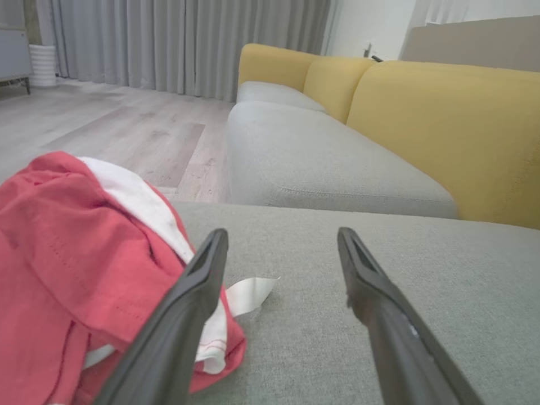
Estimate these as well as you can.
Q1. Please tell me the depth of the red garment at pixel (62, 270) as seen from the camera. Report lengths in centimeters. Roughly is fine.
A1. The depth is 13 centimeters.

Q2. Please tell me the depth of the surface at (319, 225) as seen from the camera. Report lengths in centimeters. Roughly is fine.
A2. The depth is 38 centimeters.

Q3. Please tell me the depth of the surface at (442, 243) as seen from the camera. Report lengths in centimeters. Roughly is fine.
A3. The depth is 38 centimeters.

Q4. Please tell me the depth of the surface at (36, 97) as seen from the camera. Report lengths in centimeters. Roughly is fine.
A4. The depth is 223 centimeters.

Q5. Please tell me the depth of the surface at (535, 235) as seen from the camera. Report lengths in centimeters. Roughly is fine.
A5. The depth is 49 centimeters.

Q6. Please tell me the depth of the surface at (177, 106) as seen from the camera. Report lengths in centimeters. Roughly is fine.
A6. The depth is 274 centimeters.

